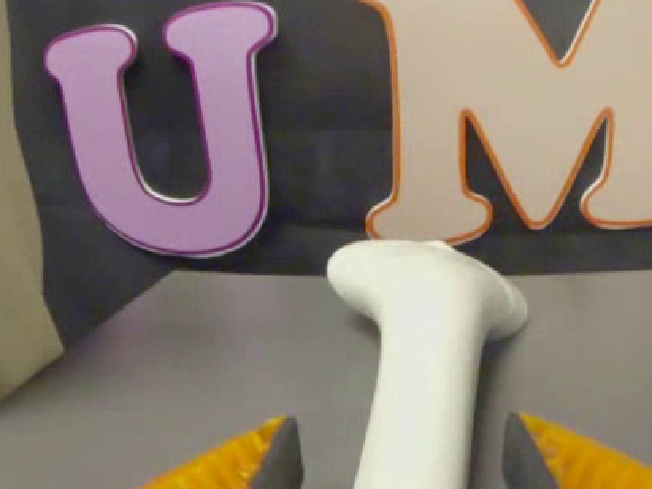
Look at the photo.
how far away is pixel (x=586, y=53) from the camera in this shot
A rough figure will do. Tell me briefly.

Roughly 15 inches.

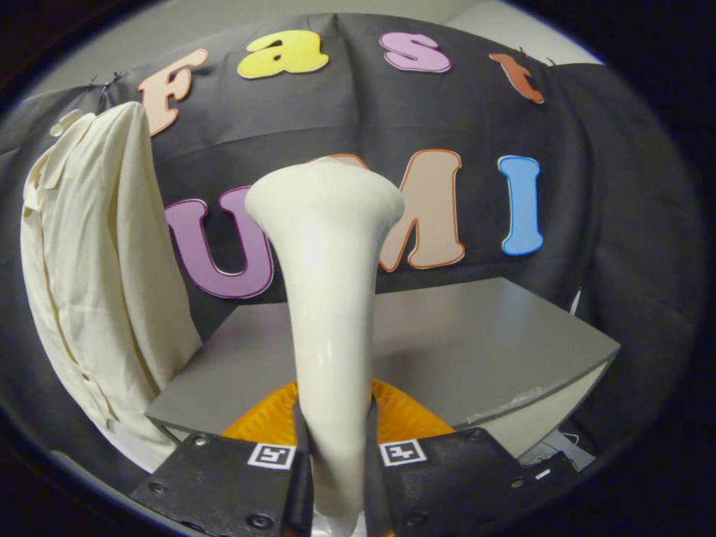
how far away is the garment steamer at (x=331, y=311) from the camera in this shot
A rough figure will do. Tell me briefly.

Roughly 4 inches.

